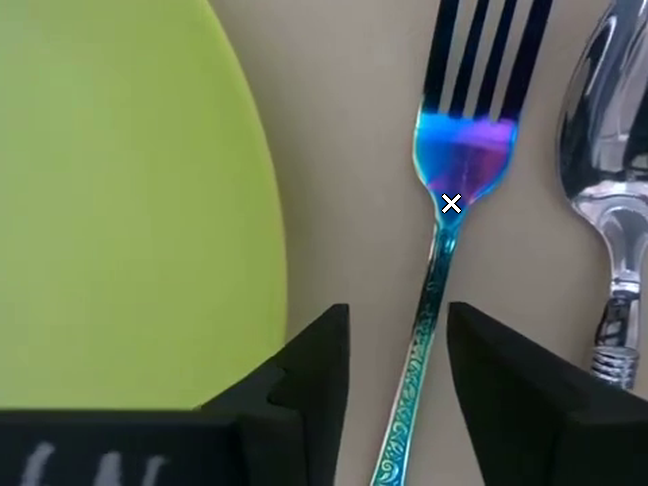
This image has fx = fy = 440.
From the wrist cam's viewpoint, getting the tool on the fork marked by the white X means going up.
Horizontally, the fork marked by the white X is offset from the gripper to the right.
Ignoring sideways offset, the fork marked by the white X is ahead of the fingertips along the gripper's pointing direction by 0.013 m.
